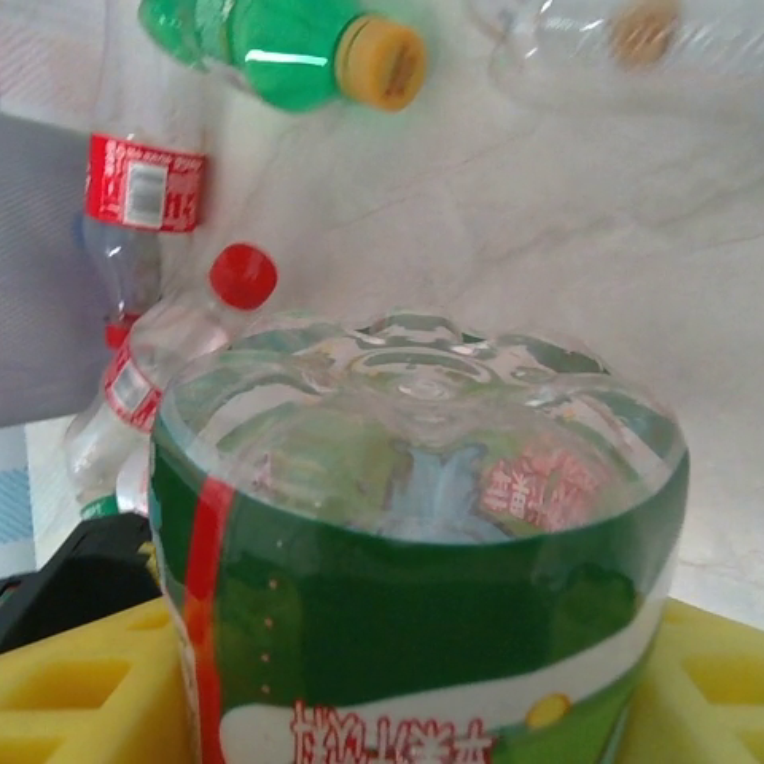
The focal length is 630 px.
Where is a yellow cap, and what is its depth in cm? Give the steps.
Position in the image: (382, 54)
Opposite edges: (339, 48), (423, 78)
Apparent size = sqrt((423 - 339)**2 + (78 - 48)**2) = 89 px
Actual size ~ 3.3 cm
Distance from the camera = focal length * actual size / apparent size = 630 * 3.3 / 89 = 23.4 cm
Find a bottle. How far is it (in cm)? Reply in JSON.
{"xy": [304, 54], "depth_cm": 23.6}
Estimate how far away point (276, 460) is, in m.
0.06
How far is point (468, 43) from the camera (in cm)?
23.6
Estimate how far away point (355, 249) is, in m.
0.29
